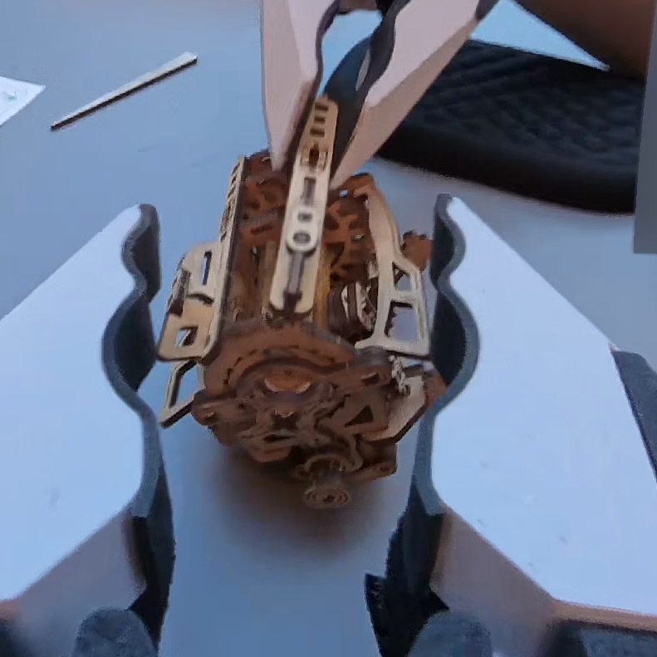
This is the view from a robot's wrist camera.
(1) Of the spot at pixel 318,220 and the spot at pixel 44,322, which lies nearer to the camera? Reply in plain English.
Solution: Should be the spot at pixel 44,322.
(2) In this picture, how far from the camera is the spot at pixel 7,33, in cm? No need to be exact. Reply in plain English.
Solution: Estimated at 38 centimetres.
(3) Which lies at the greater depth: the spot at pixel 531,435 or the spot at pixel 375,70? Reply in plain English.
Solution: The spot at pixel 375,70 is deeper.
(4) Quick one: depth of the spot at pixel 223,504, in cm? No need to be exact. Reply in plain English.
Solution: It's roughly 21 centimetres from the lens.
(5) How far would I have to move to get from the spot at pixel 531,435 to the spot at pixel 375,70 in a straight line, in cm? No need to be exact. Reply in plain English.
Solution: About 13 centimetres.
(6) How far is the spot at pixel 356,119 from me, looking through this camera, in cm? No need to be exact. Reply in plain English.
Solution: It's roughly 18 centimetres from the lens.
